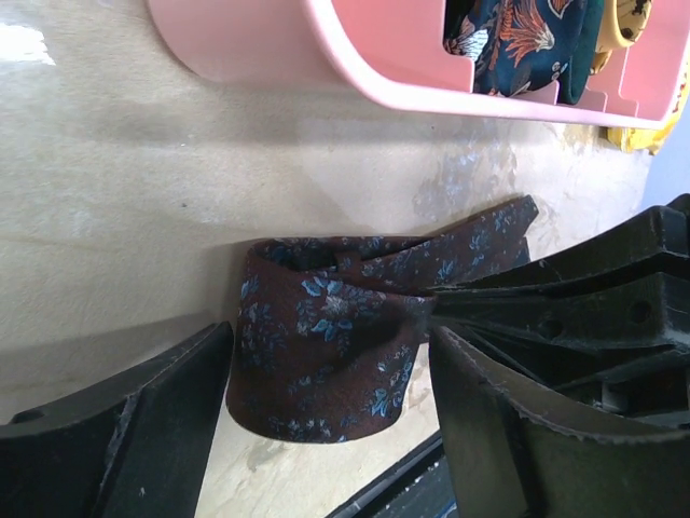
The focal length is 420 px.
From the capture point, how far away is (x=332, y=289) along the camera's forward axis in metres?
0.142

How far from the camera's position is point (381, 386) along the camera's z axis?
15.5 centimetres

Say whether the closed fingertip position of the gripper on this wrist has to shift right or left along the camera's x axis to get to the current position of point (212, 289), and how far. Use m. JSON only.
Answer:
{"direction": "left", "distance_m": 0.045}

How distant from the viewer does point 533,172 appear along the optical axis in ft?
1.124

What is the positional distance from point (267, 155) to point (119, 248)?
6.3 cm

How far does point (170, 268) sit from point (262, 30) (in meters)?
0.092

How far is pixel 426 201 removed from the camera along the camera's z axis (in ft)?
0.806

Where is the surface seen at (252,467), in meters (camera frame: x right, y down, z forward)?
(-0.047, 0.097, 0.198)

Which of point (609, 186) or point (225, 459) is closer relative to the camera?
point (225, 459)

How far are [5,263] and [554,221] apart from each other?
0.413 metres

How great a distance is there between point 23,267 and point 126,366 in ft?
0.152

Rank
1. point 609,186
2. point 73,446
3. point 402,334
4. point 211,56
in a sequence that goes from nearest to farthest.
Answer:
1. point 73,446
2. point 211,56
3. point 402,334
4. point 609,186

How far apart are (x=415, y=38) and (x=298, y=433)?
5.20 inches

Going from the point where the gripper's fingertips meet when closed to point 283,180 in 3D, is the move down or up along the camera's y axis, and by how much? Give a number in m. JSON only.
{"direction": "up", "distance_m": 0.058}

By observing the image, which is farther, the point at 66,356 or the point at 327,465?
the point at 327,465

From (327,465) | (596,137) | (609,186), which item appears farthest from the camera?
(609,186)

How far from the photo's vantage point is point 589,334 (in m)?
0.147

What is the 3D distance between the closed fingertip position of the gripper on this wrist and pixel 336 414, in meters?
0.030

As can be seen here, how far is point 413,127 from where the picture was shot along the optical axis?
222 mm

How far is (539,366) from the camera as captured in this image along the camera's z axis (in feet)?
0.607

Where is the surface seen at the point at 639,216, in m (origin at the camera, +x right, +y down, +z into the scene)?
(0.104, -0.017, 0.150)

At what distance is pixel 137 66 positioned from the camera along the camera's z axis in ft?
0.408

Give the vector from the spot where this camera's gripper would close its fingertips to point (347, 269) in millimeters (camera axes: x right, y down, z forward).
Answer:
(6, -21, 42)

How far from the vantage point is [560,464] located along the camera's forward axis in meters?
0.058

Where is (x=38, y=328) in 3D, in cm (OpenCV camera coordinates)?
(-9.2, 1.9, 12.2)

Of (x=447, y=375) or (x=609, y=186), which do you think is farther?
(x=609, y=186)
